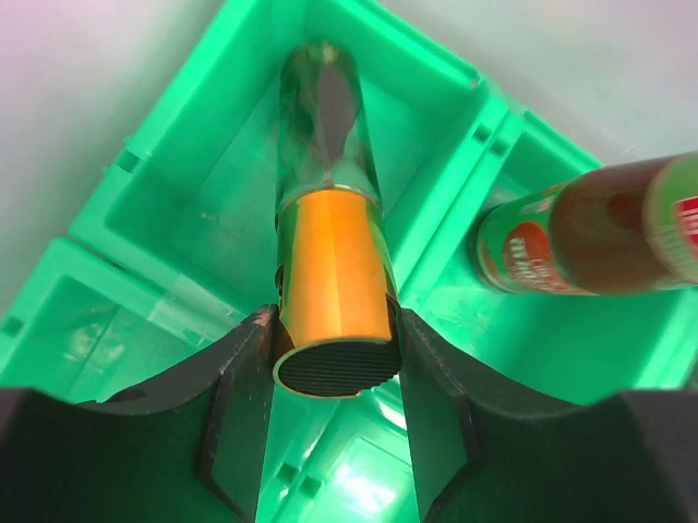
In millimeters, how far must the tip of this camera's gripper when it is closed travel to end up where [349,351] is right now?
25

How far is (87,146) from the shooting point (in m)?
0.173

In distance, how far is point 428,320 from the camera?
0.252 metres

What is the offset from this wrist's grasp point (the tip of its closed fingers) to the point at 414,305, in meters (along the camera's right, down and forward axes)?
(0.031, -0.002, 0.023)

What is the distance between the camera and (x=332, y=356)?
12.6 cm

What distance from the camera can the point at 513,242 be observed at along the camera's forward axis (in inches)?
7.95

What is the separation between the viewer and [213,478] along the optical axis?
0.246 ft

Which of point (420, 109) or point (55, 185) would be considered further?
point (420, 109)

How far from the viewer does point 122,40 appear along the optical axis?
156mm

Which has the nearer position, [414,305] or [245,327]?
[245,327]

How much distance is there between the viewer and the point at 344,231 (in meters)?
0.138

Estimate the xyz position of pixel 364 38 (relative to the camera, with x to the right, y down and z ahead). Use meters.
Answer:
(0.013, -0.119, 0.222)

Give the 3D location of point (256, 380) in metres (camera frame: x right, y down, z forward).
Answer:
(-0.022, 0.030, 0.111)

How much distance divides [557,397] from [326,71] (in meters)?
0.198

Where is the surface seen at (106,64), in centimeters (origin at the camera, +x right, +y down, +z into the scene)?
(-8.6, -7.4, 15.5)

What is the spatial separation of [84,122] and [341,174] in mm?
102

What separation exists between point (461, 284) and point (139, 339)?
0.184 metres

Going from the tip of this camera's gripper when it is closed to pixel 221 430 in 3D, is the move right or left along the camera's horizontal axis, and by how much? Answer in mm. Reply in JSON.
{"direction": "left", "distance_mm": 21}

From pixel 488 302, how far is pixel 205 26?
21.2 centimetres

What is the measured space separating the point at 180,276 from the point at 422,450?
0.353 feet

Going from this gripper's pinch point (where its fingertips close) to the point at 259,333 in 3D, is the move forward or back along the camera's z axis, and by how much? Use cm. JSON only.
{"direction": "back", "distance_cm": 3.2}

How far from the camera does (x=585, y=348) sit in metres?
0.222

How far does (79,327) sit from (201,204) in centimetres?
8.8

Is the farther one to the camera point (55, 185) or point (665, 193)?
point (55, 185)

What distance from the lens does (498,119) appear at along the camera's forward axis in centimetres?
18.0

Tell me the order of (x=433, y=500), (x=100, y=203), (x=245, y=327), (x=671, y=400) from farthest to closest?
(x=100, y=203), (x=245, y=327), (x=433, y=500), (x=671, y=400)

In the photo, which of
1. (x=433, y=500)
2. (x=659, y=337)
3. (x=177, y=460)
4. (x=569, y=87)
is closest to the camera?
(x=177, y=460)
